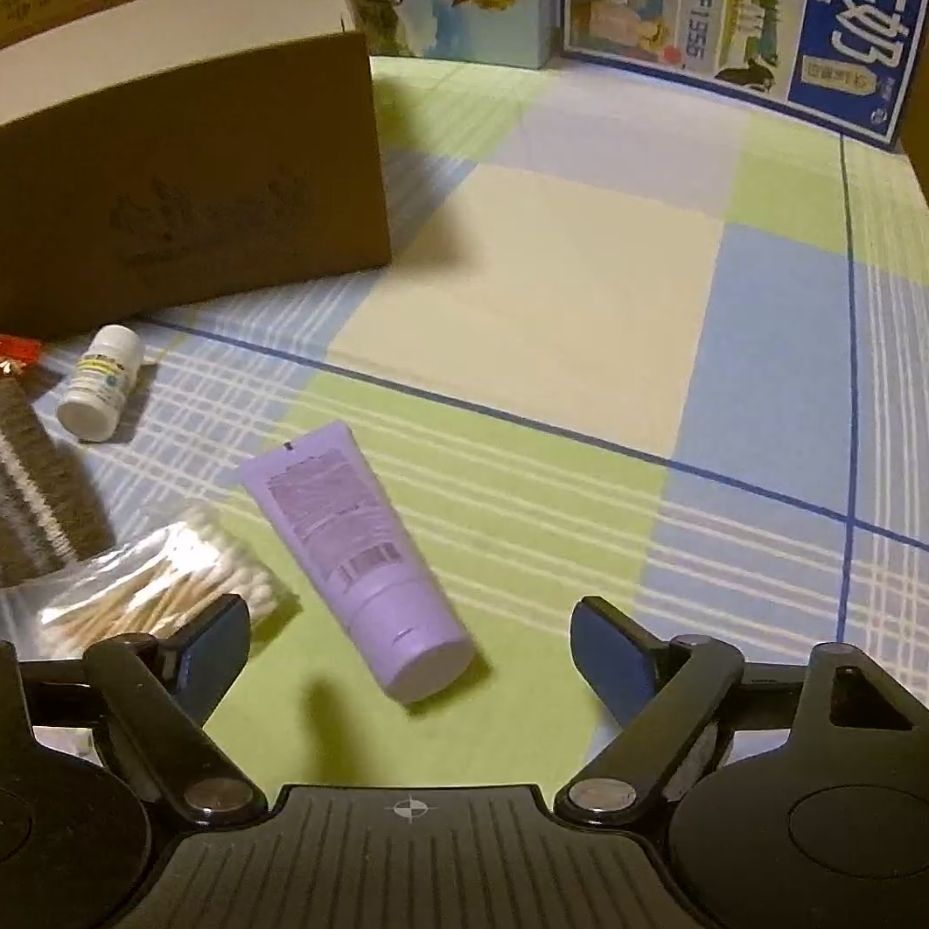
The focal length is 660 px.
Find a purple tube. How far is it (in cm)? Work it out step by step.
Location: (349, 534)
Opposite edges: (317, 592), (409, 537)
Size in pixels = sqrt((409 - 317)**2 + (592 - 537)**2) = 107 px
Real size ~ 3.2 cm
Depth = focal length * real size / size in pixels = 660 * 3.2 / 107 = 19.7 cm
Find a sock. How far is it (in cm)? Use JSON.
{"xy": [1, 475], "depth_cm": 20.5}
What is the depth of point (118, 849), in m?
0.046
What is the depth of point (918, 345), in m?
0.250
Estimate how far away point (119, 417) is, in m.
0.255
